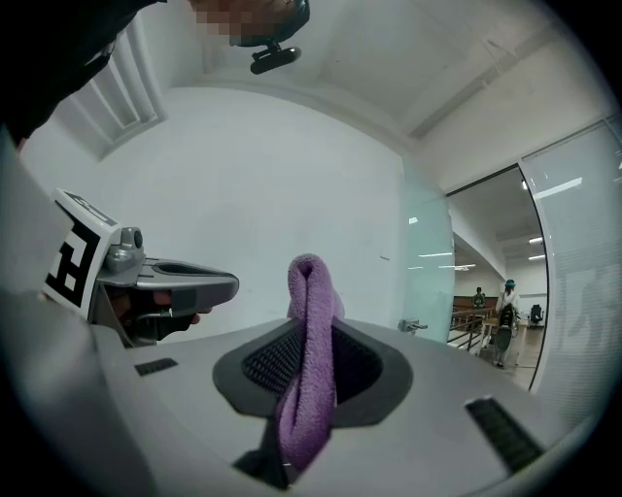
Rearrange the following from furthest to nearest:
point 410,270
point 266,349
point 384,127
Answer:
point 384,127 > point 410,270 > point 266,349

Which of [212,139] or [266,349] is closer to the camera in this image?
[266,349]

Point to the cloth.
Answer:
[309, 388]

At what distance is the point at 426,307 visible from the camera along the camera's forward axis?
97.0 cm

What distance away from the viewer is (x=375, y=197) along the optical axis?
986 mm

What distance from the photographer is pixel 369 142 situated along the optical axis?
1090 millimetres

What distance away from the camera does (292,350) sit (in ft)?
0.266

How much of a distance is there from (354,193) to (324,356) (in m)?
0.979

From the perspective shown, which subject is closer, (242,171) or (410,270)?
(242,171)

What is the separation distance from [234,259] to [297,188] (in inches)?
20.00

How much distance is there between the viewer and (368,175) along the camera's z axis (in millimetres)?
1000

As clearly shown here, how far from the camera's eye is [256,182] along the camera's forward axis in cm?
72.6

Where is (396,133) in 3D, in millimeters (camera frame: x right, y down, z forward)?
(1044, -1446, 1447)

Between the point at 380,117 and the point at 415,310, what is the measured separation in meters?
2.130

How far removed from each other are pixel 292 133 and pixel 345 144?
0.415 m

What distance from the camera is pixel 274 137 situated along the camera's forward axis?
2.644 feet

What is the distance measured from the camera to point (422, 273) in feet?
3.335

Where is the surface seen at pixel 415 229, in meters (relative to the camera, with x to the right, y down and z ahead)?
(0.843, -0.143, 1.075)
